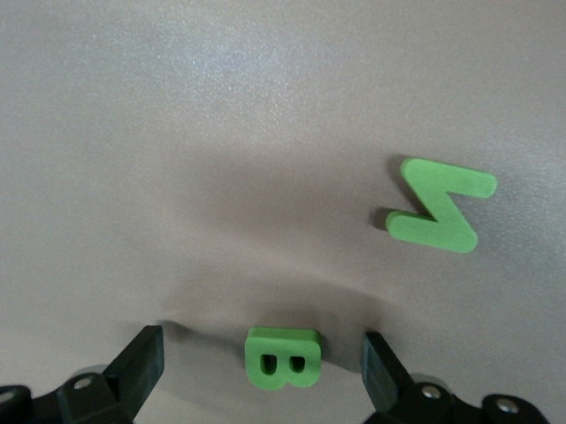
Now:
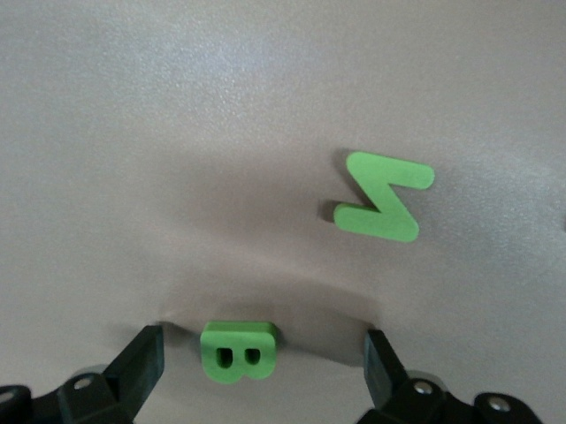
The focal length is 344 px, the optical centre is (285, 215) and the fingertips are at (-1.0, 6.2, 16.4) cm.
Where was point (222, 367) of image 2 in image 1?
[266, 373]
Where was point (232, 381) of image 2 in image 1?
[275, 388]
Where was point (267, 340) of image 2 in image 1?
[312, 348]
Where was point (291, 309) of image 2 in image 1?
[337, 318]
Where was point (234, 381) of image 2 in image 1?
[277, 388]
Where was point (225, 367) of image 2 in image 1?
[268, 374]
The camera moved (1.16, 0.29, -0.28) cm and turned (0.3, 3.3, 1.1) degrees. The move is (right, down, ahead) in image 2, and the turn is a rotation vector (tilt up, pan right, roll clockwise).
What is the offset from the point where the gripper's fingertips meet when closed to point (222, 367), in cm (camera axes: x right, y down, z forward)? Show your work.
Match in image 1: (266, 373)
Lens distortion: small
With the camera's turn undone = (266, 373) rotated by (-0.3, -3.3, -1.1) degrees = (249, 376)
Parallax in x = 249 - 222 = 27 px
Pixels from centre = 249 - 285 = -36 px
Depth = (focal length * move right - pixels from centre * move ahead) / parallax = (344 * 1.16 - (-36) * (-0.28)) / 27 = (399.04 - 10.08) / 27 = 388.96 / 27 = 14.4 cm
Right of the camera = (x - centre x) * depth / focal length = (222 - 285) * 14.4 / 344 = -2.6 cm
Down from the camera = (y - centre y) * depth / focal length = (367 - 215) * 14.4 / 344 = 6.4 cm
Offset = (right, down, depth) - fingertips = (-2.6, 6.4, 14.4) - (-1.0, 6.2, 16.4) = (-1.6, 0.2, -2.0) cm
Would the fingertips close on that exact spot? yes
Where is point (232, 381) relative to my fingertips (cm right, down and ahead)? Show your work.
Match in image 1: (275, 388)
Lens distortion: small
With the camera's turn undone = (275, 388) rotated by (-0.3, -3.3, -1.1) degrees = (258, 391)
Parallax in x = 258 - 232 = 26 px
Pixels from centre = 258 - 285 = -27 px
Depth = (focal length * move right - pixels from centre * move ahead) / parallax = (344 * 1.16 - (-27) * (-0.28)) / 26 = (399.04 - 7.56) / 26 = 391.48 / 26 = 15.1 cm
Right of the camera = (x - centre x) * depth / focal length = (232 - 285) * 15.1 / 344 = -2.3 cm
Down from the camera = (y - centre y) * depth / focal length = (381 - 215) * 15.1 / 344 = 7.3 cm
Offset = (right, down, depth) - fingertips = (-2.3, 7.3, 15.1) - (-1.0, 6.2, 16.4) = (-1.3, 1.1, -1.3) cm
Would the fingertips close on that exact spot? yes
